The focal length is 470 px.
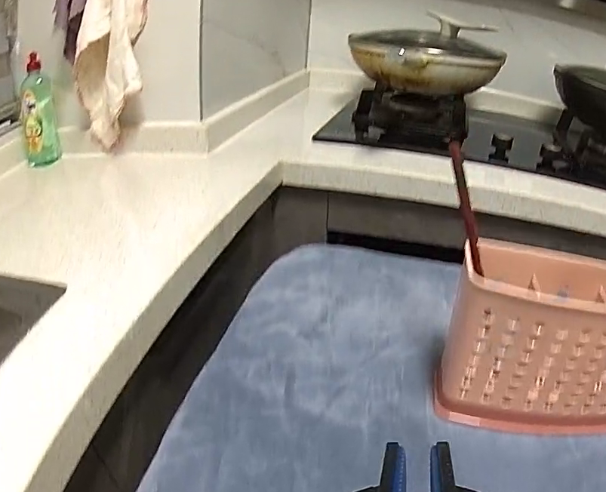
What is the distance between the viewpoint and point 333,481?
31.7 centimetres

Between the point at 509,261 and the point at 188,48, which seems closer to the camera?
the point at 509,261

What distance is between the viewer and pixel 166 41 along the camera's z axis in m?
0.698

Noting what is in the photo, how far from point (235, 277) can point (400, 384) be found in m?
0.318

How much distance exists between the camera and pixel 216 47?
74.4cm

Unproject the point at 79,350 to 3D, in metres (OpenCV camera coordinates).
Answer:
(-0.201, 0.080, 0.369)

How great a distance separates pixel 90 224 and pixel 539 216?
64.7cm

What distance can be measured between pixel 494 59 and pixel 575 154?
0.252m

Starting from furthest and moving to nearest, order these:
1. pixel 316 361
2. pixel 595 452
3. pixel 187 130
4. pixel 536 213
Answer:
pixel 187 130 → pixel 536 213 → pixel 316 361 → pixel 595 452

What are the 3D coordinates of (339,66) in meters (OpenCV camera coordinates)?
(0.078, -0.497, 1.214)

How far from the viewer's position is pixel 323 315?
488mm

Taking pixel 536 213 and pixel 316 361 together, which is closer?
pixel 316 361

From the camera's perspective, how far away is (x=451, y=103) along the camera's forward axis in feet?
2.992

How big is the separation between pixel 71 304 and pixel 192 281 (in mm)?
139

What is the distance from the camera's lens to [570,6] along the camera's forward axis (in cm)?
89.4

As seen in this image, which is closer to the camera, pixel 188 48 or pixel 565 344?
pixel 565 344

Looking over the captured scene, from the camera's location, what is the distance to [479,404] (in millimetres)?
348

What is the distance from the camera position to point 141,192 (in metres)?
0.651

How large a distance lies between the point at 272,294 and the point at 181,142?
1.252 feet

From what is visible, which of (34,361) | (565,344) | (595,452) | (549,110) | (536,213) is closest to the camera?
(565,344)

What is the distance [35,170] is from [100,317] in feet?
1.833

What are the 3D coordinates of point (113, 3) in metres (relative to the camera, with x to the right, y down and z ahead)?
(-0.329, -0.401, 0.641)

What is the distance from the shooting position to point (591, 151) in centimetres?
82.6
